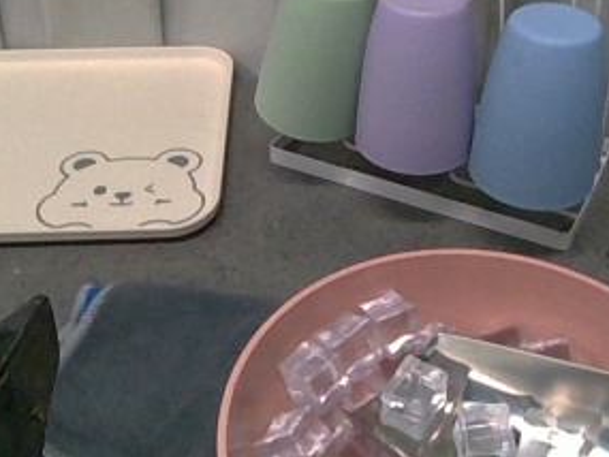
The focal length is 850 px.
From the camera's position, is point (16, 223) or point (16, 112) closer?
point (16, 223)

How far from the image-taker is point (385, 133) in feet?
1.757

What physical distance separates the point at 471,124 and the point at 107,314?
24.8 centimetres

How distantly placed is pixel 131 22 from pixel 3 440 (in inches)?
28.05

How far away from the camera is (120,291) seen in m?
0.507

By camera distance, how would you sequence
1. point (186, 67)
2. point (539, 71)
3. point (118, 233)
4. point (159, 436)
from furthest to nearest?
point (186, 67) > point (118, 233) > point (539, 71) > point (159, 436)

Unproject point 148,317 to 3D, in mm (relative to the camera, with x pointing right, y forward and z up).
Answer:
(-88, 494, -49)

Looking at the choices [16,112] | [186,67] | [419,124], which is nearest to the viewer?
[419,124]

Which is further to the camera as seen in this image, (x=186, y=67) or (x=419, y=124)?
(x=186, y=67)

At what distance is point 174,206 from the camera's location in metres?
0.601

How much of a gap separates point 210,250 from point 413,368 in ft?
0.770

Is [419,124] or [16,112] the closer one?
[419,124]

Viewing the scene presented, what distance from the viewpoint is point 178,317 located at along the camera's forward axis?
494 millimetres

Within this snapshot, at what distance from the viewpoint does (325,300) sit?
1.277ft

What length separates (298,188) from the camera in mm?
623

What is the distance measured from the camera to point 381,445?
36.2 centimetres

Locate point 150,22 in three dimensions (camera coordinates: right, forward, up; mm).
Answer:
(-140, 760, 188)

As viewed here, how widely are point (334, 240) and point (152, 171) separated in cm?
15.4

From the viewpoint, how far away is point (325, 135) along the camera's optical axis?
576mm

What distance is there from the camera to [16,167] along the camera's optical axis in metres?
0.640

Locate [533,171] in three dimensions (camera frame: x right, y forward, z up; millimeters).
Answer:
(135, 499, 34)

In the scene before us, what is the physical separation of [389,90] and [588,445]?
254mm

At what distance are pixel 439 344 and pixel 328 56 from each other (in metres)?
0.232
